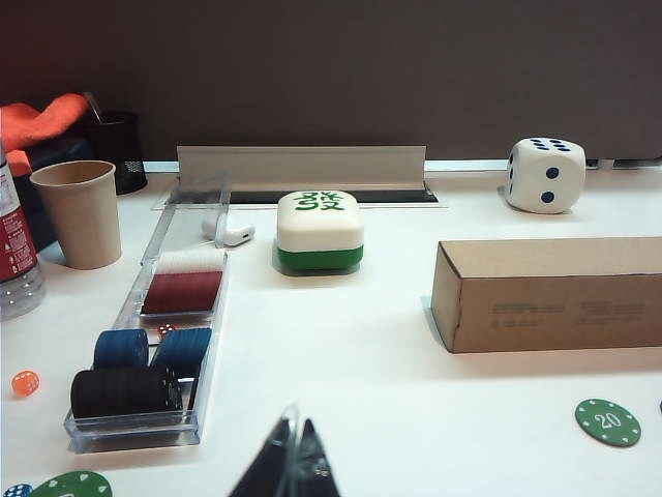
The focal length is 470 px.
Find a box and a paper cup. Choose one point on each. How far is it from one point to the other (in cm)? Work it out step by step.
Box: at (559, 295), depth ≈ 34.9 cm
Paper cup: at (78, 212), depth ≈ 44.8 cm
Gap in the image plane ≈ 41.7 cm
Depth gap = 44.8 − 34.9 = 9.9 cm
Total distance = √(gap in the image plane² + depth gap²) = √(41.7² + 9.9²) = 42.9 cm
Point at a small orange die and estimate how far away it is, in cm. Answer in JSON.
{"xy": [26, 382], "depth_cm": 32.1}
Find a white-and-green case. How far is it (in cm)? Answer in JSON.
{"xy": [322, 231], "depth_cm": 44.5}
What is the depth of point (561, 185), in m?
0.596
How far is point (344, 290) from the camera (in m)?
0.446
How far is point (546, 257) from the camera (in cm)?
36.7
